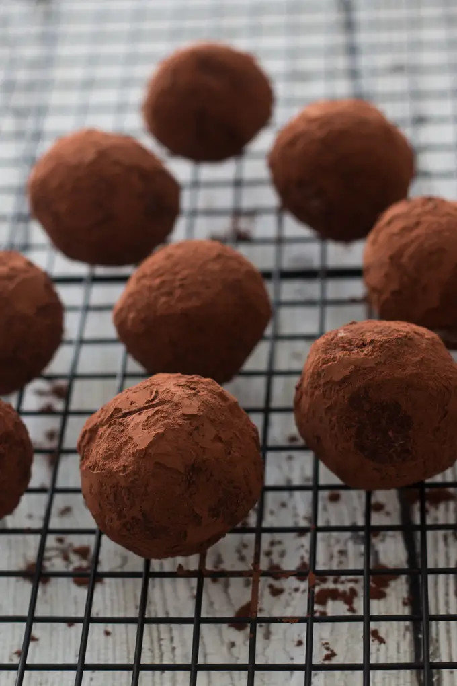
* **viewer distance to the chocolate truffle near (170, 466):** 9.0 inches.
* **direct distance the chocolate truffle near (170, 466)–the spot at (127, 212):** 2.9 inches.
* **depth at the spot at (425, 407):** 9.2 inches.
